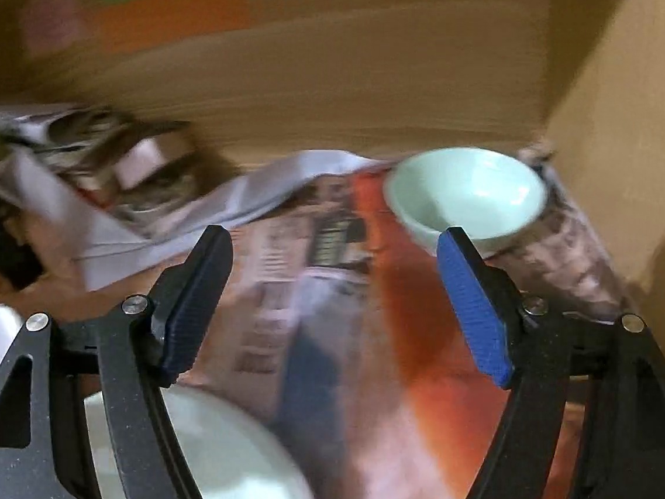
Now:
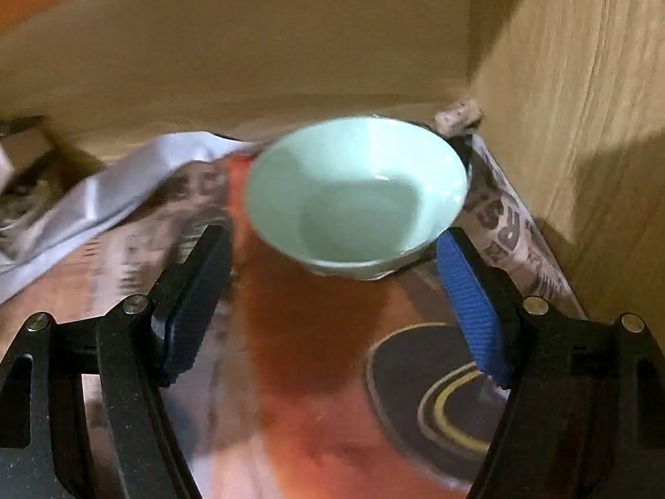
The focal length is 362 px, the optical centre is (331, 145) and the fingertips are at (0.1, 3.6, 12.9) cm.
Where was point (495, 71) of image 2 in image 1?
[564, 118]
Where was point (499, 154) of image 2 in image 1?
[566, 179]
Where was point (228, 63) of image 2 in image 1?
[367, 98]
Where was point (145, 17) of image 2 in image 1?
[305, 54]
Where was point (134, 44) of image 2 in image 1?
[292, 74]
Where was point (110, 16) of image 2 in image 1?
[274, 49]
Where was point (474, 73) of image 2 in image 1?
[548, 119]
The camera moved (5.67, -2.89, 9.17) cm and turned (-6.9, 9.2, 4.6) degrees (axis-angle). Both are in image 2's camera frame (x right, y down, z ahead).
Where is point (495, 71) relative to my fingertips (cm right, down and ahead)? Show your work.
In image 1: (564, 118)
Lens distortion: too large to triangulate
Estimated depth: about 24.0 cm
Right of the camera: about 11.9 cm
Down from the camera: about -5.4 cm
From the fingertips = (right, down, depth) - fingertips = (11.9, -5.4, 24.0) - (0.1, 3.6, 12.9) = (11.8, -9.0, 11.1) cm
Would closing now pinch that exact spot? no
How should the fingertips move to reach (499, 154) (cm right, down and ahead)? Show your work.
In image 1: (566, 179)
Lens distortion: too large to triangulate
Estimated depth: about 25.5 cm
Right of the camera: about 12.8 cm
Down from the camera: about 0.7 cm
From the fingertips = (right, down, depth) - fingertips = (12.8, 0.7, 25.5) - (0.1, 3.6, 12.9) = (12.7, -2.9, 12.6) cm
Would closing now pinch that exact spot? no
